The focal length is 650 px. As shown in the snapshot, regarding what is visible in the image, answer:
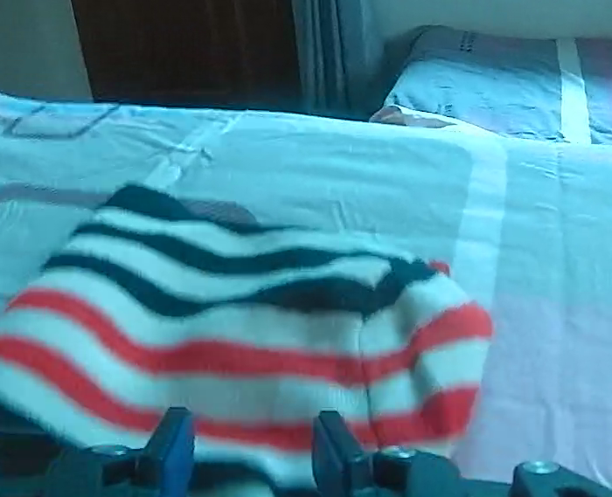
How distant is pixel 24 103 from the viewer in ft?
2.13

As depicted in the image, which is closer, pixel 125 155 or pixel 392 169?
pixel 392 169

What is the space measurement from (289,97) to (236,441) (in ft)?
6.28

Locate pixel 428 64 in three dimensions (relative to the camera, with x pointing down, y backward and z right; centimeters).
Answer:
(-44.2, -150.2, 29.8)

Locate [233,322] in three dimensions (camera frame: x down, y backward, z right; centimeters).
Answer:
(3.1, -26.8, -3.0)

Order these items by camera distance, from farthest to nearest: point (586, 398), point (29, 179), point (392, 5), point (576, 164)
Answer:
point (392, 5), point (29, 179), point (576, 164), point (586, 398)

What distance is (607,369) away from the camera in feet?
0.91

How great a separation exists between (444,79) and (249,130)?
97.7 centimetres

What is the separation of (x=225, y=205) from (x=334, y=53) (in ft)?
4.81

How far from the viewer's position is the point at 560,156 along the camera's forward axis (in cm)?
44.6

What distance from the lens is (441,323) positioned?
260 mm

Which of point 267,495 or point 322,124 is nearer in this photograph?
point 267,495

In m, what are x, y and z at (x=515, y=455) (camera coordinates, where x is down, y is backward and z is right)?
(0.082, -0.243, 0.085)

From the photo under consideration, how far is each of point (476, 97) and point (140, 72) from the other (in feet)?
4.33

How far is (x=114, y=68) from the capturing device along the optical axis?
220.9 centimetres

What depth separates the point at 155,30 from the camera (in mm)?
2081

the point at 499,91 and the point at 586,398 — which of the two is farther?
the point at 499,91

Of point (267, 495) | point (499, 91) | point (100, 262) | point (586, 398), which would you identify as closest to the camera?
point (267, 495)

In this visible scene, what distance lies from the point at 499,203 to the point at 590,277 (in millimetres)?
88

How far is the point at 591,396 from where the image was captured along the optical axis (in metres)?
0.27

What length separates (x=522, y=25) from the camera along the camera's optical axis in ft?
5.56

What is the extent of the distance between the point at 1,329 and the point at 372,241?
0.21 meters

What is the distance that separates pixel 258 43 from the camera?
199.5 cm
